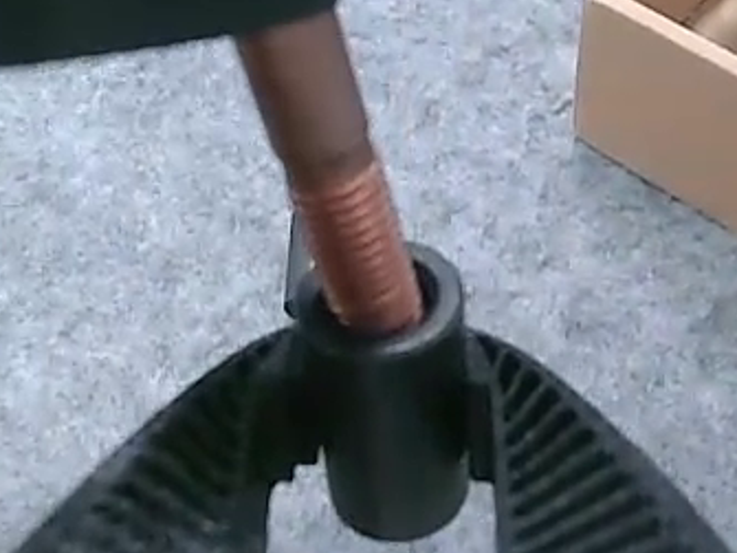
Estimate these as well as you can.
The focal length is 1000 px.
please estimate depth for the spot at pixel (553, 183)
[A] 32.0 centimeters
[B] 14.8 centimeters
[A] 32.0 centimeters
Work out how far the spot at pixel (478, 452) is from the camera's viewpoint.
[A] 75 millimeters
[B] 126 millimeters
[B] 126 millimeters
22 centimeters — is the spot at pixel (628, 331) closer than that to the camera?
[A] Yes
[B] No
[B] No
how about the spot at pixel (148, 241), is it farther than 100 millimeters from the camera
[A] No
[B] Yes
[B] Yes
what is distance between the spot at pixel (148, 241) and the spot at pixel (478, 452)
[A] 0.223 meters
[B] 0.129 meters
[A] 0.223 meters
